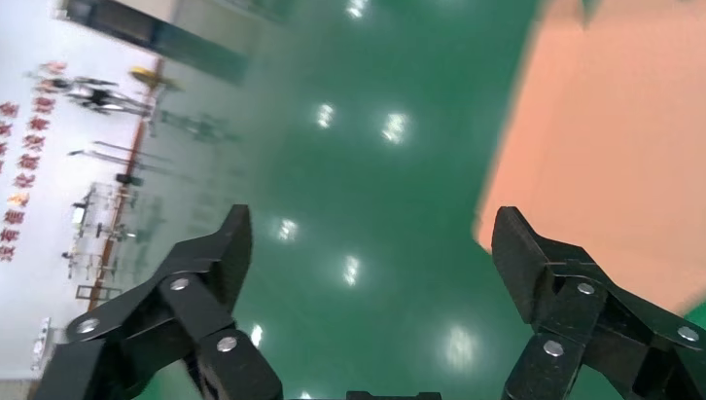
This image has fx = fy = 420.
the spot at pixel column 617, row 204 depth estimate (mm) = 357
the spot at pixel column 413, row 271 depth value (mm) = 561
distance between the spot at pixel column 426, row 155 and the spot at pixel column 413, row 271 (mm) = 156
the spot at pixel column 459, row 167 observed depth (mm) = 528
